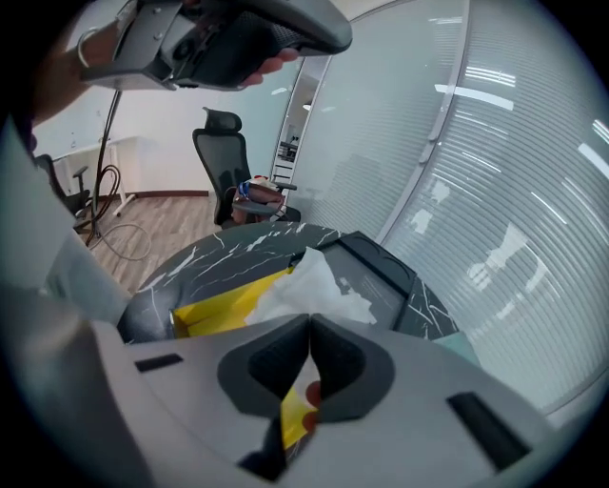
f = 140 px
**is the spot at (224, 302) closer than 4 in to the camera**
No.

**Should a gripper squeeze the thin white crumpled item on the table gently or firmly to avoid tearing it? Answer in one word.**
Gently

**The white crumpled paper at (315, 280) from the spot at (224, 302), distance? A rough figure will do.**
~6 in.

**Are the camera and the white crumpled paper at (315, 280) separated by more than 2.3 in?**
Yes.

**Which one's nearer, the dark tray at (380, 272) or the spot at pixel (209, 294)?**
The spot at pixel (209, 294).

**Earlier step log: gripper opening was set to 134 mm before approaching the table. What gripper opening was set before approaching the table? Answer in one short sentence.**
The gripper opening was set to 134 mm.

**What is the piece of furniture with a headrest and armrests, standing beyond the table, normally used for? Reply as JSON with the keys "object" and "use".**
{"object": "office chair", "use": "sitting"}

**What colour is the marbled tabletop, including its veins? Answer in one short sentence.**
The tabletop is black with white veins.

